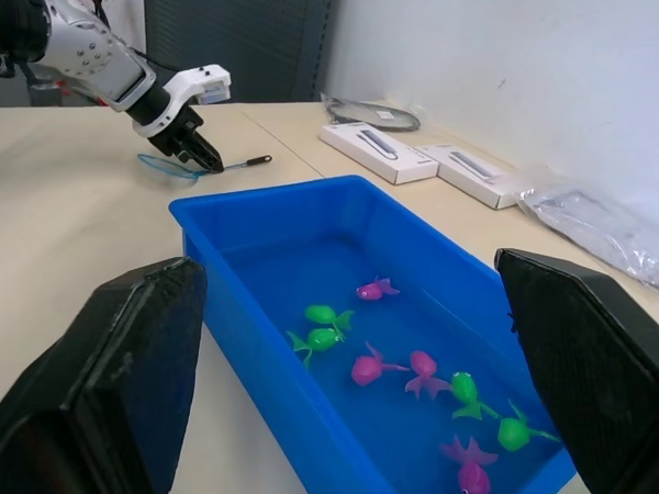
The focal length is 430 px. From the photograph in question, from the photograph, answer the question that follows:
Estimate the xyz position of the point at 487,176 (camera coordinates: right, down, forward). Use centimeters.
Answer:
(24.9, -11.2, 67.5)

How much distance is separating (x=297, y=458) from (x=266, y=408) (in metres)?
0.037

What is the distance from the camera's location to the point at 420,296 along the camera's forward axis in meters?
0.381

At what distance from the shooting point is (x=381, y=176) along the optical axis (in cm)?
65.7

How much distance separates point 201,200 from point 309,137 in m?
0.436

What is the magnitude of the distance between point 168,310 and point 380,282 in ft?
1.033

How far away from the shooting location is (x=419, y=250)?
37.8cm

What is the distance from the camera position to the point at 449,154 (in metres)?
0.741

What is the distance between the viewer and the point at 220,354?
1.013 ft

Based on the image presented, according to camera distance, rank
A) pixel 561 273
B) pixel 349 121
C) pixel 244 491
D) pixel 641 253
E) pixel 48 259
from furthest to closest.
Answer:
pixel 349 121
pixel 641 253
pixel 48 259
pixel 244 491
pixel 561 273

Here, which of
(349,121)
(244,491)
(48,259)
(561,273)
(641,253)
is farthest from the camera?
(349,121)

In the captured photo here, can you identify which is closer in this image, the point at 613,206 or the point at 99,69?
the point at 99,69

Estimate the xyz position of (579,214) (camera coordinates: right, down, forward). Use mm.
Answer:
(365, -47, 622)

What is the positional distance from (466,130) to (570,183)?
0.796ft

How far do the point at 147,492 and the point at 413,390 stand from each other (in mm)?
261

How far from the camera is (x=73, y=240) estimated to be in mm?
398

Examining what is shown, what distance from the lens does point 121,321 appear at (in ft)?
0.210

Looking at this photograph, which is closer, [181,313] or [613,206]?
[181,313]

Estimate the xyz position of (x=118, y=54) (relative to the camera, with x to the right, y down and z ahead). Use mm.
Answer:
(-207, -188, 414)

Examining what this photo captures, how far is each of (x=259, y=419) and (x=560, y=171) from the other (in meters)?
0.694

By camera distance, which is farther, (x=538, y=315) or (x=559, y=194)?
(x=559, y=194)

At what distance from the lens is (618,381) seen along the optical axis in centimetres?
6.1

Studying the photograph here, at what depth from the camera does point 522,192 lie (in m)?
0.662
